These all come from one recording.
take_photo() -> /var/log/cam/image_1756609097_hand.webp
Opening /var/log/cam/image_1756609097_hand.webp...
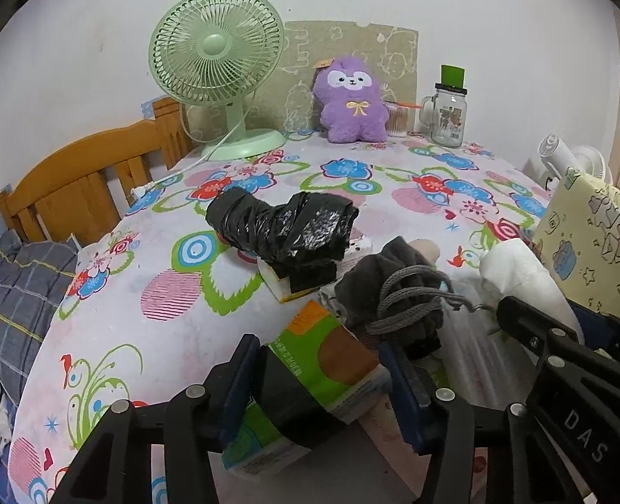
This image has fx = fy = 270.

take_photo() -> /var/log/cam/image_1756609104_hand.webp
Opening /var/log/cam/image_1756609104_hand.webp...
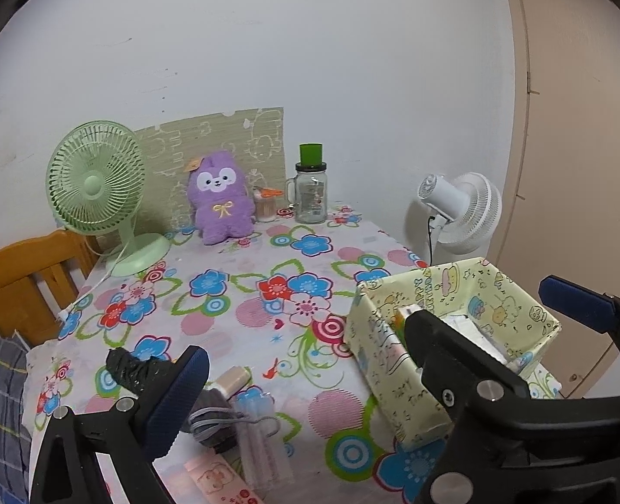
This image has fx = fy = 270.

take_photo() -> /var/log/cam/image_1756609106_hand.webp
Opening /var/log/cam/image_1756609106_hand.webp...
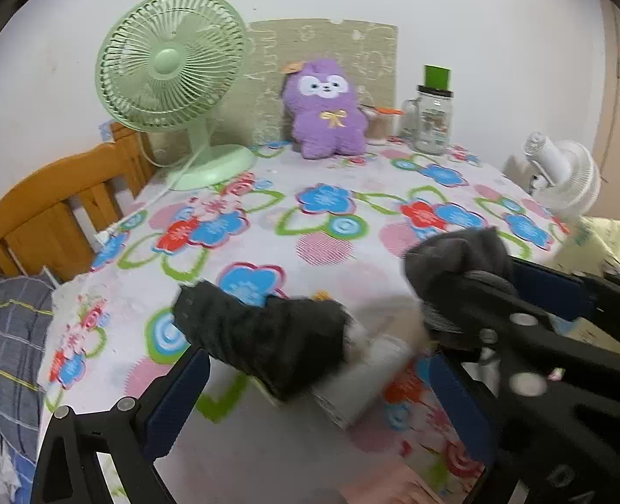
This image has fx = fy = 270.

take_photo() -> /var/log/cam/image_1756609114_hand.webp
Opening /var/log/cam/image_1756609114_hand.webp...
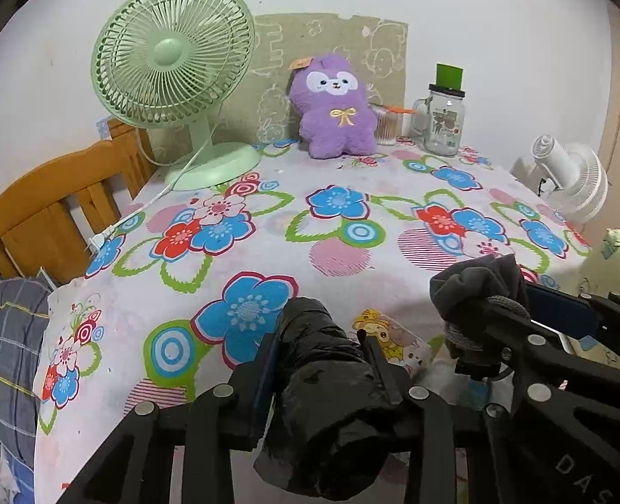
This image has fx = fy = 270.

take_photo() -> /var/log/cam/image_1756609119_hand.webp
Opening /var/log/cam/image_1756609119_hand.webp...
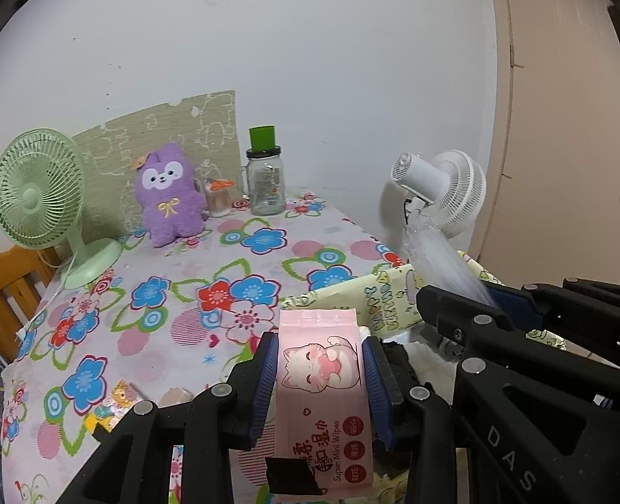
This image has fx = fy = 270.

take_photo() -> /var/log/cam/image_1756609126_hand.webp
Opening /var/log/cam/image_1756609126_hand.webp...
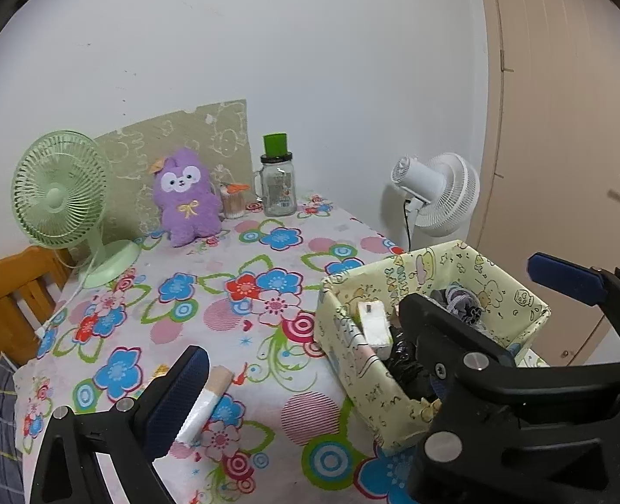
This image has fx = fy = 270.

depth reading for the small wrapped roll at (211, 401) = 22.2 cm.
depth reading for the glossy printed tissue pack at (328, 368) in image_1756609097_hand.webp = 8.9 cm.
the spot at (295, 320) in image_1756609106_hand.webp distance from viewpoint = 12.3 cm.
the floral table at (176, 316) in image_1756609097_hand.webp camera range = 17.1 cm.
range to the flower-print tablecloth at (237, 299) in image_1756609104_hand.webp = 40.3 cm.
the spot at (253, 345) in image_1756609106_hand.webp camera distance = 12.6 cm.
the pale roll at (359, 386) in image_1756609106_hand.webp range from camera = 13.6 cm.
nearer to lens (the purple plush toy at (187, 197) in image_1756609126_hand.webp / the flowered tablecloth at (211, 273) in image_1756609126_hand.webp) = The flowered tablecloth.
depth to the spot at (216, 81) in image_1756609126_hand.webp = 52.3 cm.
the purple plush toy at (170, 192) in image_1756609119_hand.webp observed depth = 47.1 cm.
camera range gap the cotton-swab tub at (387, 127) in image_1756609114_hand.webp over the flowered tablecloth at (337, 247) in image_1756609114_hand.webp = 22.0 cm.
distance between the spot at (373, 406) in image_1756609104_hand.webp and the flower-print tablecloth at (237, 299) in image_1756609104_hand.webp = 25.8 cm.
